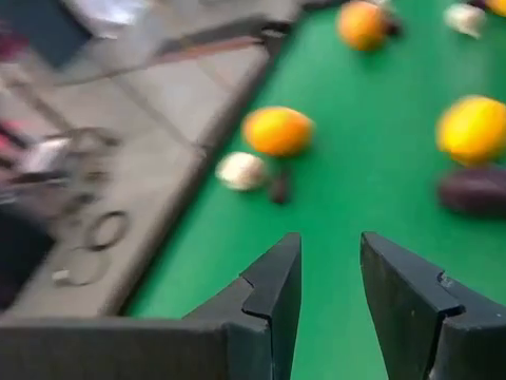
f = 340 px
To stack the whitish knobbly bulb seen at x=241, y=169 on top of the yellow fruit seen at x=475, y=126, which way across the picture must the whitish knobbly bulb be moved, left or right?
right
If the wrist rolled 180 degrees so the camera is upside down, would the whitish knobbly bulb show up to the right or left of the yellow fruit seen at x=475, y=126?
right
